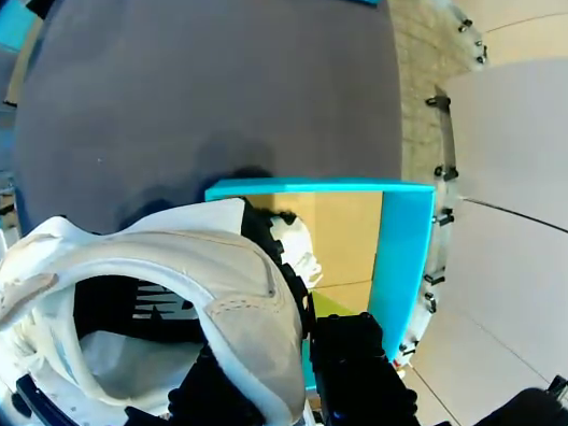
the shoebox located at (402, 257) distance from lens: 0.347 m
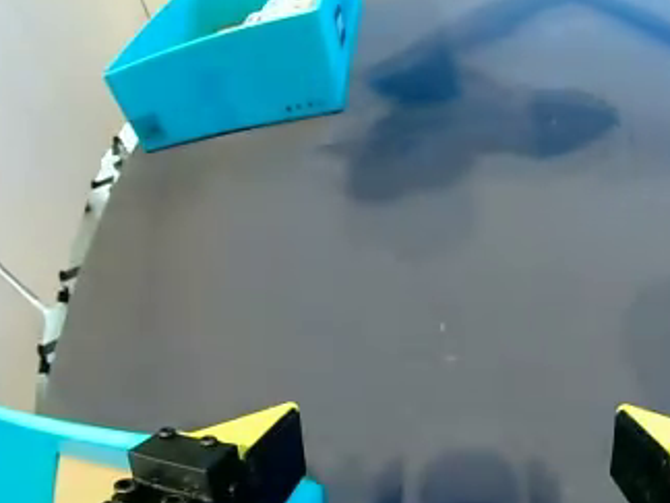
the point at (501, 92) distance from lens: 0.476 m
